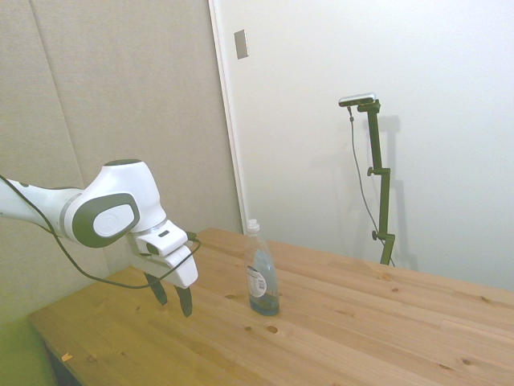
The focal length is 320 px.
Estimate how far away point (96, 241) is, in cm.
51.6
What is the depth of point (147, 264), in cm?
67.0
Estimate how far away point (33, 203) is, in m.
0.542
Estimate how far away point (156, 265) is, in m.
0.645
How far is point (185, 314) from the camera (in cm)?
67.2
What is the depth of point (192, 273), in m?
0.610
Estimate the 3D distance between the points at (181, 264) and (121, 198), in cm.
16.4
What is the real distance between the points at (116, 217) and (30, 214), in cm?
15.2
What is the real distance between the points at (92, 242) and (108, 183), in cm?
10.1
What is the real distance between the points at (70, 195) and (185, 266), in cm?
23.8
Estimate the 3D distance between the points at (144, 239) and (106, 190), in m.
0.116
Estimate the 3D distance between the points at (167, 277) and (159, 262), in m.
0.034
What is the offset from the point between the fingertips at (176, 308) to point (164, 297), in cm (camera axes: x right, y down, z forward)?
-3.3, -1.7, 2.1
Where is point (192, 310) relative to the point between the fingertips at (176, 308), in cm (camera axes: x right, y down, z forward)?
4.1, -0.4, -2.6
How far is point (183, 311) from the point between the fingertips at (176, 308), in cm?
5.1
